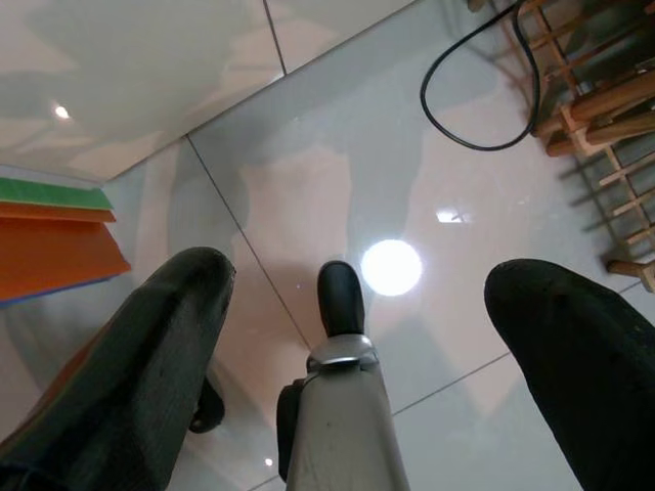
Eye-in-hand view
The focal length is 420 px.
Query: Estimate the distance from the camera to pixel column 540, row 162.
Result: About 63.0 cm.
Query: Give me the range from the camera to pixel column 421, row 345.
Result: About 65.2 cm.
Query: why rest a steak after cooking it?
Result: Resting lets the juices settle so less runs out when you cut it.
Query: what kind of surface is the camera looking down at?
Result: It's looking down at a shiny, pale tiled floor indoors.
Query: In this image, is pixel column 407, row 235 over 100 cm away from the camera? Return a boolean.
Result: False
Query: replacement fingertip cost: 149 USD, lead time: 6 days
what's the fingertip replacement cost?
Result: 149 USD
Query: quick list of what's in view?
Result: Gripper, glossy floor, black cable loop, wooden slatted item, orange and green panels
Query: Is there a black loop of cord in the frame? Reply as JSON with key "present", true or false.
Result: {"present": true}
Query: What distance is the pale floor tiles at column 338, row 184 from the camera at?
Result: About 63.7 cm.
